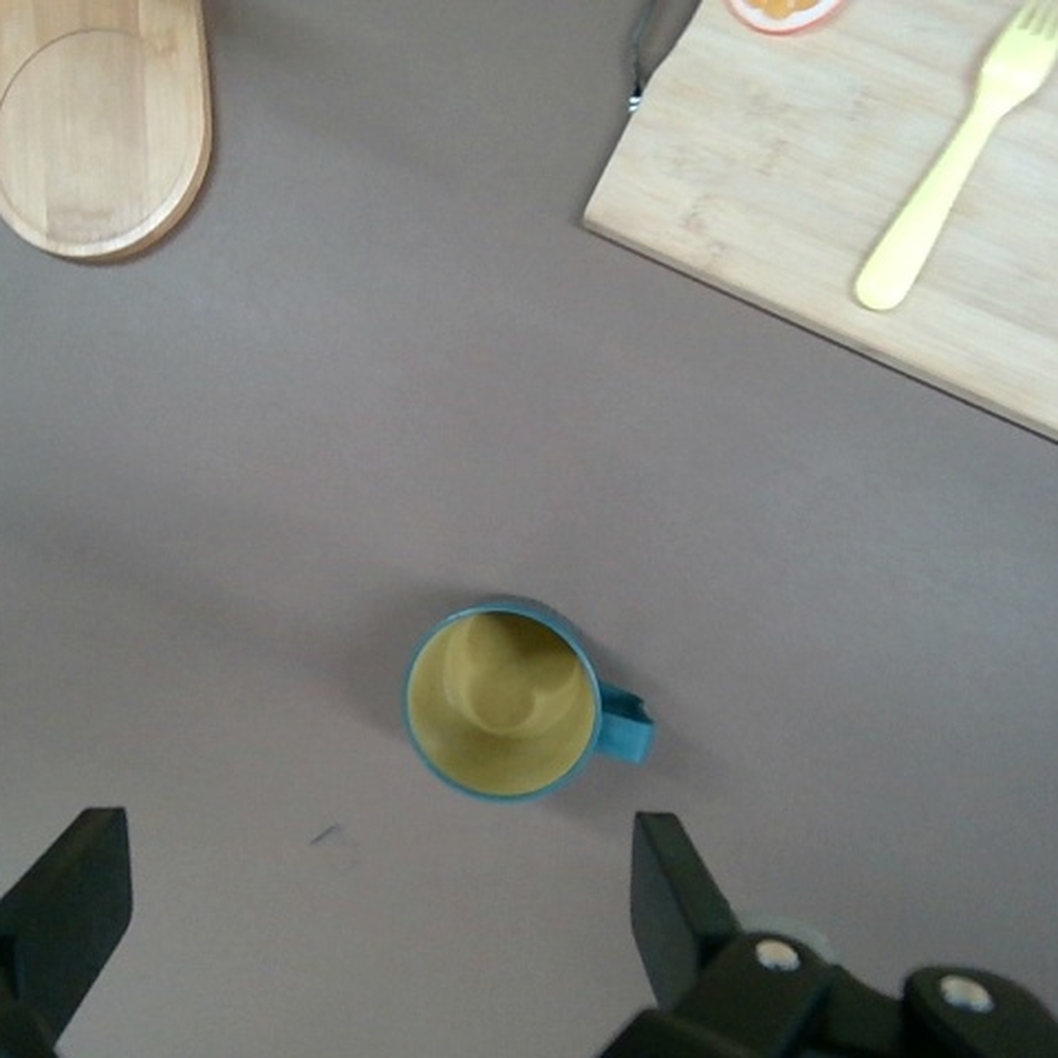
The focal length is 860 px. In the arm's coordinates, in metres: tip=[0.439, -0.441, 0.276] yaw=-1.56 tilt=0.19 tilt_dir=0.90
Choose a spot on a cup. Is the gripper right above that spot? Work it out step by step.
Cup: at (508, 710)
Where the gripper would land: (496, 674)
Offset right in the picture: about 0.006 m
Offset up in the picture: about -0.018 m
Picture right, in the arm's axes = (cos(yaw), sin(yaw)) = (cos(-1.56), sin(-1.56)) = (0.011, -1.000)
Picture up, in the arm's axes = (-sin(yaw), cos(yaw)) = (1.000, 0.011)
Move = offset right * picture right + offset up * picture up = 0.006 * (0.011, -1.000) + (-0.018) * (1.000, 0.011) = (-0.018, -0.006) m
Target = tip + move = (0.439, -0.441) + (-0.018, -0.006) = (0.421, -0.447) m
Distance to move = sqrt((-0.018)^2 + (-0.006)^2) = 0.019 m
Lined up (within 0.02 m)? 0.019 < 0.02, so yes
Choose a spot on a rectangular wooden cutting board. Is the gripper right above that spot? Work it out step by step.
Rectangular wooden cutting board: at (768, 159)
Where the gripper would land: (496, 674)
Offset right in the picture: about 0.140 m
Offset up in the picture: about 0.251 m
Picture right, in the arm's axes = (cos(yaw), sin(yaw)) = (cos(-1.56), sin(-1.56)) = (0.011, -1.000)
Picture up, in the arm's axes = (-sin(yaw), cos(yaw)) = (1.000, 0.011)
Move = offset right * picture right + offset up * picture up = 0.140 * (0.011, -1.000) + 0.251 * (1.000, 0.011) = (0.253, -0.137) m
Target = tip + move = (0.439, -0.441) + (0.253, -0.137) = (0.692, -0.578) m
Distance to move = sqrt(0.253^2 + (-0.137)^2) = 0.288 m
Lined up (within 0.02 m)? 0.288 >= 0.02, so no
